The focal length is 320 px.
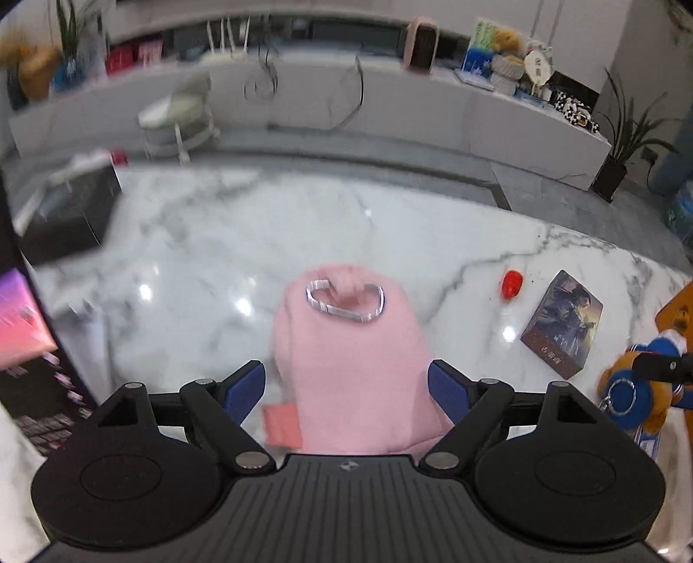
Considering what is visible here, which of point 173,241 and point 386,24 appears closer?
point 173,241

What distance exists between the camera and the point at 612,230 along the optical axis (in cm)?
111.3

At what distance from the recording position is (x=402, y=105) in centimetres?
110.9

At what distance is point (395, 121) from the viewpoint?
1170 mm

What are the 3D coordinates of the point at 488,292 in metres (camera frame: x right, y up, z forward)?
(0.121, -0.002, 0.262)

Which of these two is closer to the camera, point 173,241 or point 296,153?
point 173,241

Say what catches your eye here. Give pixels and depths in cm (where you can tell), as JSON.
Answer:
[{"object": "marble floor", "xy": [207, 259], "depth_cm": 25.1}, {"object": "pink pouch", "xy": [351, 359]}]

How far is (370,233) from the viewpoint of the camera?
0.288 metres

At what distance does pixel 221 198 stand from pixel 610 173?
1.817 metres

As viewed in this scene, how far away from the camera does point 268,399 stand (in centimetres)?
19.0

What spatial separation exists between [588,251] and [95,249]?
550 mm

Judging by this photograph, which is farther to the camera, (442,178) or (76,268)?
(442,178)

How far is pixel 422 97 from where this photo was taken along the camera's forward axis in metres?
1.072

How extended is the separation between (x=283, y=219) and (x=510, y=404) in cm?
25.1

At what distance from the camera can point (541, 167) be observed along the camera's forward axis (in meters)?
1.237

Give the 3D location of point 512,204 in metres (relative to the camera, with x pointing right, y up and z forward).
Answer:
(0.611, 0.319, 1.070)

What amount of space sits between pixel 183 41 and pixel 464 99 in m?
1.311

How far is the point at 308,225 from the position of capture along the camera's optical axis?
28.6 centimetres
